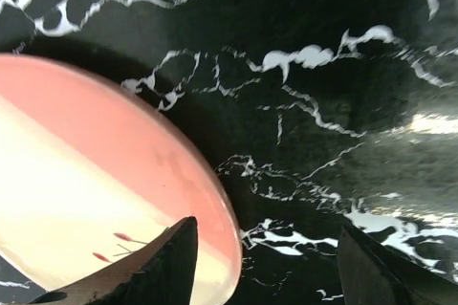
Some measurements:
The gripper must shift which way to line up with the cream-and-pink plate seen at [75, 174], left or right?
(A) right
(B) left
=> (B) left
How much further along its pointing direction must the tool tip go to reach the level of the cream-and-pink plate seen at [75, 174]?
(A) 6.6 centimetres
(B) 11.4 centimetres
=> (A) 6.6 centimetres
